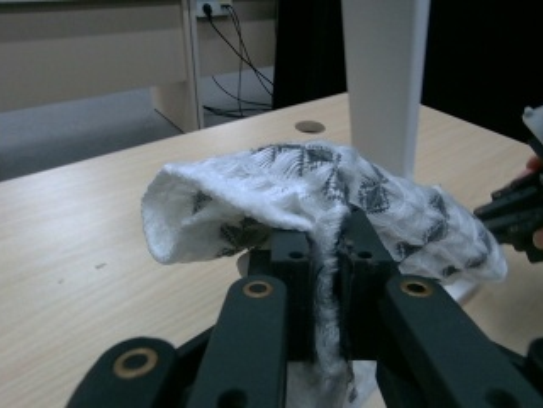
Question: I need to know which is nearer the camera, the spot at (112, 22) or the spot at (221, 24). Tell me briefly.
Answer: Closer: the spot at (112, 22)

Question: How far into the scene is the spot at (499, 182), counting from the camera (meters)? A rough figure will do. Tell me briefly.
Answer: About 0.5 m.

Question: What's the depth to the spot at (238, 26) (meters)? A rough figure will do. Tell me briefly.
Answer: Around 1.7 m.

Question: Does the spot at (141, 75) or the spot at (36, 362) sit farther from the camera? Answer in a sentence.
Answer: The spot at (141, 75) is farther.

